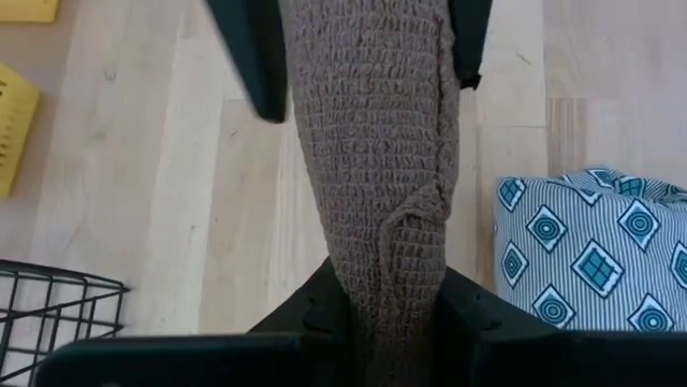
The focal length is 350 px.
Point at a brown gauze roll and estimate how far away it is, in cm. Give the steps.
Pixel: (376, 82)
Opposite edges: (316, 197), (455, 182)
Size in the image = √((455 - 316)² + (197 - 182)²) = 140 px
Real size ≈ 3.0 cm
Depth = focal length × real size / size in the image = 350 × 3.0 / 140 = 7.5 cm
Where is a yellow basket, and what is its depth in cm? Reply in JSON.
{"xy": [19, 92], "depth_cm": 26.6}
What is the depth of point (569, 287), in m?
0.18
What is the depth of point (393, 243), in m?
0.07
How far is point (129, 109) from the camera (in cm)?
28.2
